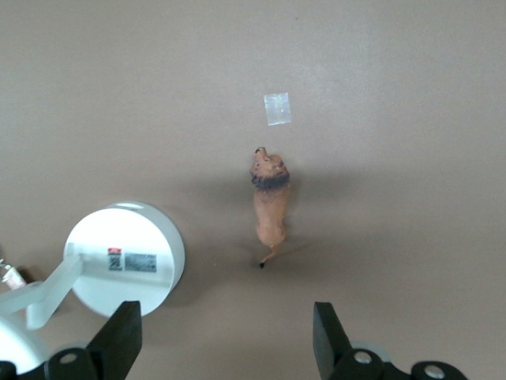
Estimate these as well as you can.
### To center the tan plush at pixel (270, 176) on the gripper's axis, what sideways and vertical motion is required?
Right: 0.027 m, up: 0.055 m

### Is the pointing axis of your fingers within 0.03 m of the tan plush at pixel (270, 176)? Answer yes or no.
No

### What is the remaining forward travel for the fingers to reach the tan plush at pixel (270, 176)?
0.131 m

